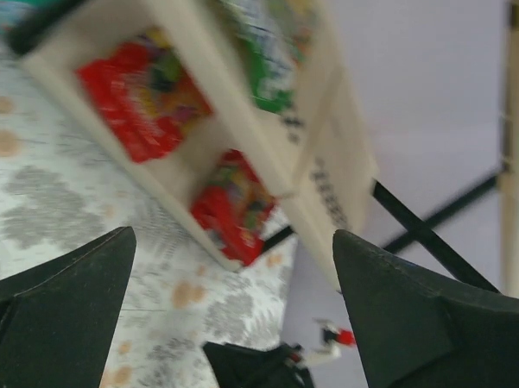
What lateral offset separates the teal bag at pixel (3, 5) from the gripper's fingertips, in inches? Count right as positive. -8.9
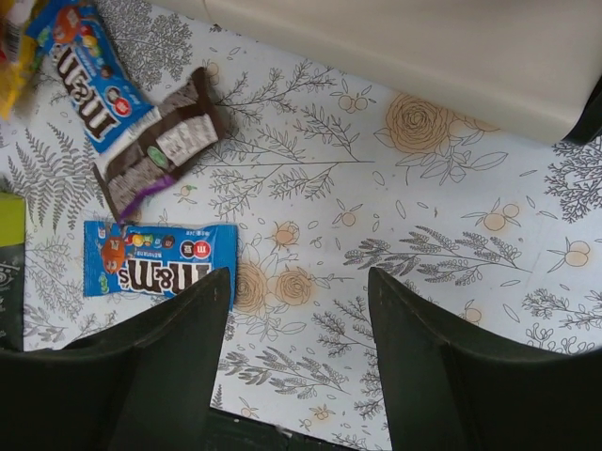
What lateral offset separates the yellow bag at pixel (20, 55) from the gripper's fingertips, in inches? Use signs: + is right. -9.2
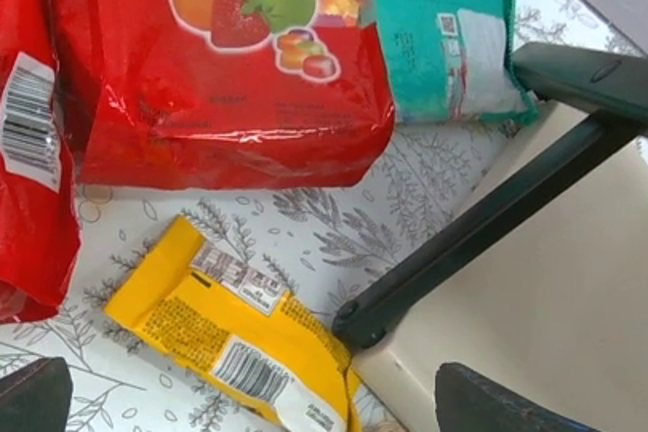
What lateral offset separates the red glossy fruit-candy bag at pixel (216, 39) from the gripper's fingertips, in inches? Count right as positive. -0.6
